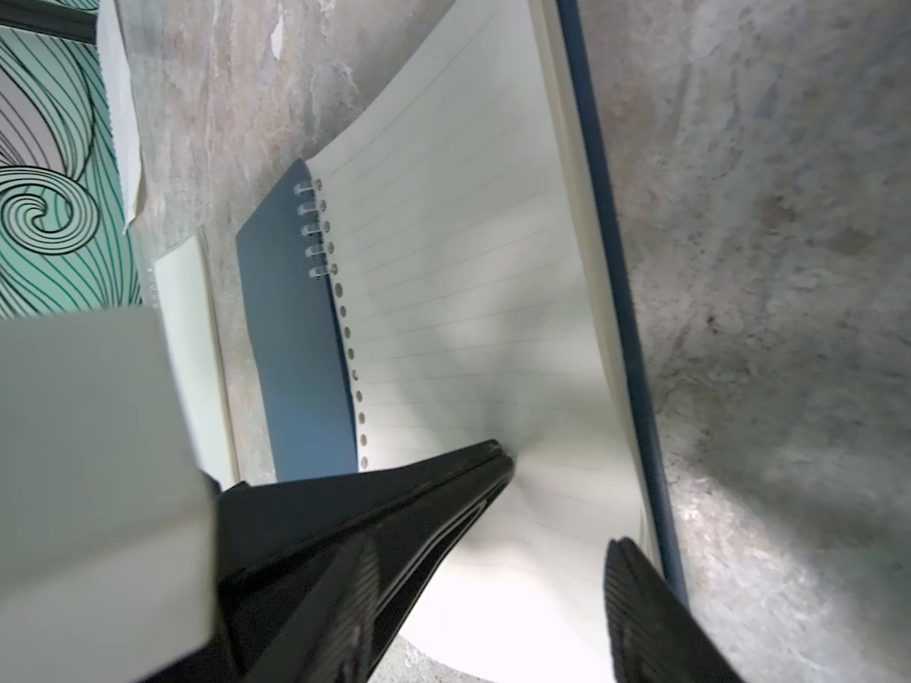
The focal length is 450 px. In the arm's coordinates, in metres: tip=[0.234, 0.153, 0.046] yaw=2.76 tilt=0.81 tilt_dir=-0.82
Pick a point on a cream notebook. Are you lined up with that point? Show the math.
Cream notebook: at (468, 269)
Going straight down, the gripper lands at: (593, 482)
Gap right in the image ≈ -0.049 m
Gap up in the image ≈ 0.055 m
Image right, in the arm's axes = (cos(yaw), sin(yaw)) = (cos(2.76), sin(2.76)) = (-0.928, 0.372)
Image up, in the arm's axes = (-sin(yaw), cos(yaw)) = (-0.372, -0.928)
Move = gap right × image right + gap up × image up = -0.049 × (-0.928, 0.372) + 0.055 × (-0.372, -0.928) = (0.025, -0.069) m
Goal = tip + move = (0.234, 0.153) + (0.025, -0.069) = (0.259, 0.084) m
Distance to move = √(0.025² + (-0.069)²) = 0.073 m
Lined up (within 0.02 m)? 0.073 ≥ 0.02, so no
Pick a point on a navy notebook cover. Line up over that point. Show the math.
Navy notebook cover: at (295, 338)
Going straight down, the gripper lands at: (593, 482)
Gap right in the image ≈ -0.188 m
Gap up in the image ≈ 0.012 m
Image right, in the arm's axes = (cos(yaw), sin(yaw)) = (cos(2.76), sin(2.76)) = (-0.928, 0.372)
Image up, in the arm's axes = (-sin(yaw), cos(yaw)) = (-0.372, -0.928)
Move = gap right × image right + gap up × image up = -0.188 × (-0.928, 0.372) + 0.012 × (-0.372, -0.928) = (0.170, -0.081) m
Goal = tip + move = (0.234, 0.153) + (0.170, -0.081) = (0.404, 0.072) m
Distance to move = √(0.170² + (-0.081)²) = 0.188 m
Lined up to begin with (within 0.02 m)? 0.188 ≥ 0.02, so no
